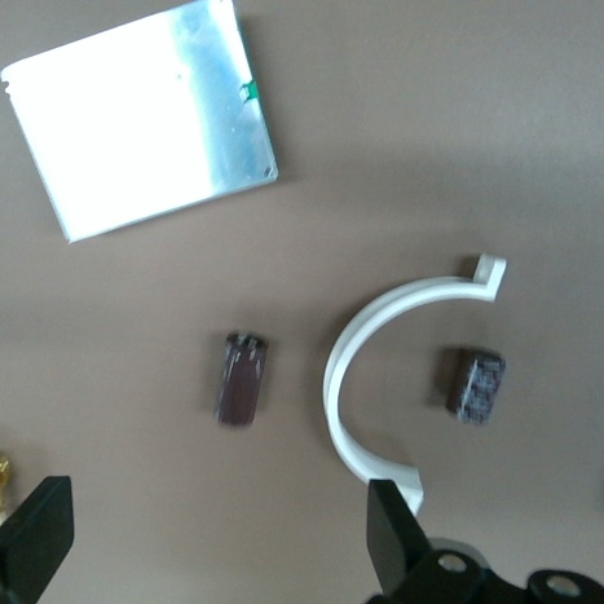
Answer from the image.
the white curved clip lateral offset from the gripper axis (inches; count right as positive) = 6.2
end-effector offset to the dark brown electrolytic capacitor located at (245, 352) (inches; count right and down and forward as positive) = (0.2, -0.9, 6.9)
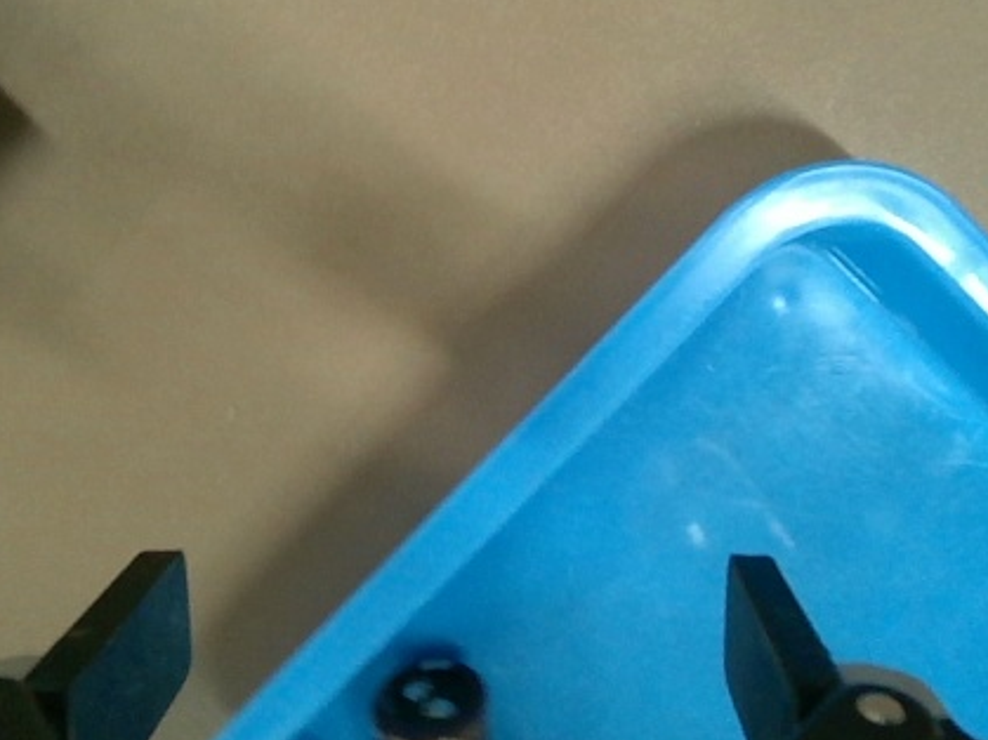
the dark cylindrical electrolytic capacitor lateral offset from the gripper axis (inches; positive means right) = -0.4
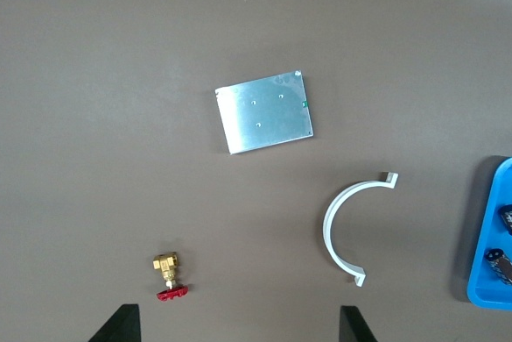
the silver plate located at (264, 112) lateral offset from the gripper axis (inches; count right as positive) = 0.6
